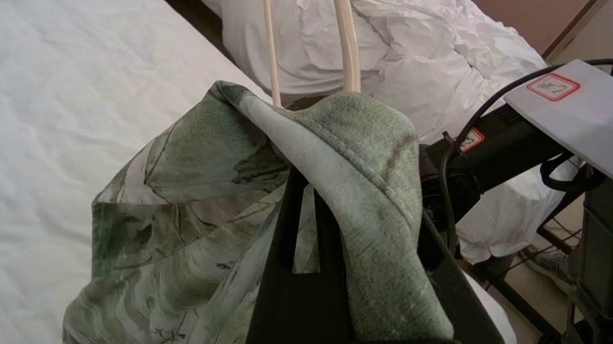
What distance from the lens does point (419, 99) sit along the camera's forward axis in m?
1.172

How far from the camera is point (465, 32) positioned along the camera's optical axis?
1.401 meters

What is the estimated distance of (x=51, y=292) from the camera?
0.440 m

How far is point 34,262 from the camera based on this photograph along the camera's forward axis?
45.5cm

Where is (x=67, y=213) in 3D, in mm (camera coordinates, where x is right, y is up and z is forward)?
(-296, -52, 515)

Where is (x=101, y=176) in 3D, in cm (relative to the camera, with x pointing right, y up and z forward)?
(-27.9, -0.6, 56.8)

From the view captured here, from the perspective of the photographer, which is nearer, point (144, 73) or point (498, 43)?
point (144, 73)

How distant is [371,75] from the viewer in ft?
4.105

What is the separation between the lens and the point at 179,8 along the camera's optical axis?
4.909 ft

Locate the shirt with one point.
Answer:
(173, 212)

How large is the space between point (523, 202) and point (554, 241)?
3.108 ft

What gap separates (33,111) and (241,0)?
77.6 cm

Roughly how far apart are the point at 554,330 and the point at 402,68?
1.117m

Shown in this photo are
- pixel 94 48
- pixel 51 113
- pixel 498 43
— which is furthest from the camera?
pixel 498 43

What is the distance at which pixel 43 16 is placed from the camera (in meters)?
0.746

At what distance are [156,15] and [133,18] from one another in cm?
5.7

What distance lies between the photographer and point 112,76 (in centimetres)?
70.9

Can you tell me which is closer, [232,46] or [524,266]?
[232,46]
